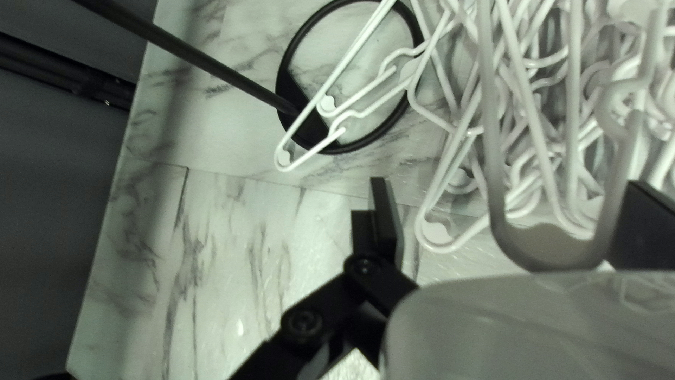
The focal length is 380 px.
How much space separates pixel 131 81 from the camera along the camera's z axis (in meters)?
0.65

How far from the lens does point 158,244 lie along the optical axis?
0.47 m

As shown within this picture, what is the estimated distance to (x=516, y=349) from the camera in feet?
0.23

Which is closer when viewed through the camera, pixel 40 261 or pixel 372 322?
pixel 372 322

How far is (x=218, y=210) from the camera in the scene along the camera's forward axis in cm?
43.2

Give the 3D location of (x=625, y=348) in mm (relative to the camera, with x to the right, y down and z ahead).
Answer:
(51, 26, 68)

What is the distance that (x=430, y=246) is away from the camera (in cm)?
26.6

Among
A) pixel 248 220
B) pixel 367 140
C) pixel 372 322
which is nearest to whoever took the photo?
pixel 372 322

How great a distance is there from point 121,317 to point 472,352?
52.5cm

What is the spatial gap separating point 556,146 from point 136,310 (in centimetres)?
48.0

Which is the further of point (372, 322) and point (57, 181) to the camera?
point (57, 181)

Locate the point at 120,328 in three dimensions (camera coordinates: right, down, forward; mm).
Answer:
(-273, 160, 484)

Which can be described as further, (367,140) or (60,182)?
(60,182)

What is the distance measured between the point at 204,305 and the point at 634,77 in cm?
41.6

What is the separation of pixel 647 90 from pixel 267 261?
1.055 ft

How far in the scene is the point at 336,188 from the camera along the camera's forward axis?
356 mm

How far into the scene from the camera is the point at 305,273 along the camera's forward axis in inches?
14.10

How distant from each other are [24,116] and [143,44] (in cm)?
21.8

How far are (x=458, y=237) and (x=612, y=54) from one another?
15.1cm

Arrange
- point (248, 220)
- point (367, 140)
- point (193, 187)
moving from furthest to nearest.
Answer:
1. point (193, 187)
2. point (248, 220)
3. point (367, 140)

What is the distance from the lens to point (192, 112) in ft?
1.59

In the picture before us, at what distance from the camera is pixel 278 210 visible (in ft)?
1.27

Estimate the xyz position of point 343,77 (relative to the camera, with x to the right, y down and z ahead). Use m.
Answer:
(0.006, -0.118, 0.372)
